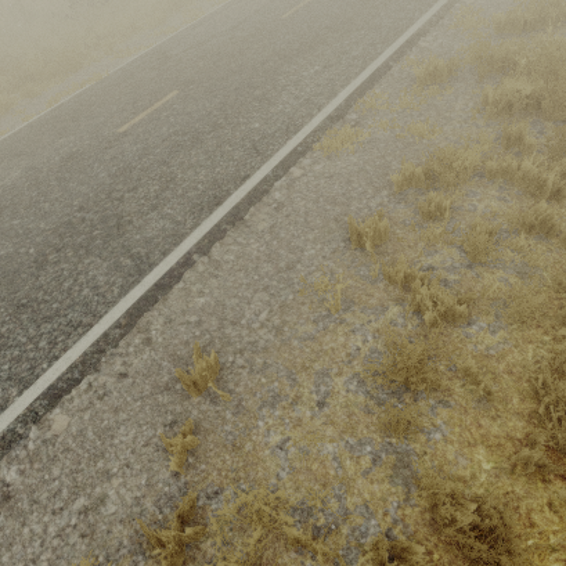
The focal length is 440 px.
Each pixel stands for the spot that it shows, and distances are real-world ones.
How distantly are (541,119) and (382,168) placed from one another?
2307 mm

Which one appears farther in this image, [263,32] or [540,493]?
[263,32]

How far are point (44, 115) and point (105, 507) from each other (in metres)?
9.83

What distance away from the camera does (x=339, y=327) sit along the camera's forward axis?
4.70m

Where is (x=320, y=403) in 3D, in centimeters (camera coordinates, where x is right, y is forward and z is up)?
(31, 415, -109)

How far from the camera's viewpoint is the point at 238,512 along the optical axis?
11.8 ft

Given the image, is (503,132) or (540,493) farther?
(503,132)

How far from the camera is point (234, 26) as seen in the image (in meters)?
11.7

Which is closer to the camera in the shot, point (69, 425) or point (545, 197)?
point (69, 425)

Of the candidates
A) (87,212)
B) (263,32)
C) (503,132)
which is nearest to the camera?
(503,132)

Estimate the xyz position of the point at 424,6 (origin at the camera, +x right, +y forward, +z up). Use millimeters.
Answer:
(3100, 10165, 6228)

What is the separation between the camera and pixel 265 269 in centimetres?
545

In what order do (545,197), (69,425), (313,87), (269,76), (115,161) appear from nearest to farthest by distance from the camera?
(69,425)
(545,197)
(115,161)
(313,87)
(269,76)

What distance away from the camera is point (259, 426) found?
4.07 m

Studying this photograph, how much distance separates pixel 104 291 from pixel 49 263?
3.93 ft

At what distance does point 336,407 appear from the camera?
4103mm

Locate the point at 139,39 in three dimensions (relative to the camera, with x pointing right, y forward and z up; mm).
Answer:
(-4771, 13805, 8048)

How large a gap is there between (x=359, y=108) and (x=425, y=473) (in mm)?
6058

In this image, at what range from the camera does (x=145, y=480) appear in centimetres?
386

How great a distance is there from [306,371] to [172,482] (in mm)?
1575

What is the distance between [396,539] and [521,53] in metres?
7.27

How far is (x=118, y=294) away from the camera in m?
5.31

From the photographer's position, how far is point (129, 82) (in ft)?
34.0
